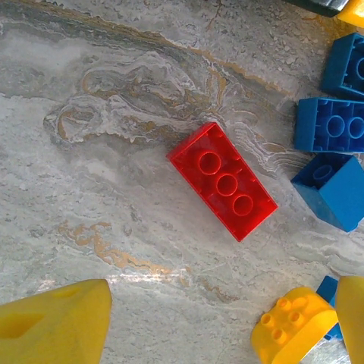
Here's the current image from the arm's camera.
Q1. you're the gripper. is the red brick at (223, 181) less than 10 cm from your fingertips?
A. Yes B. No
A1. A. Yes

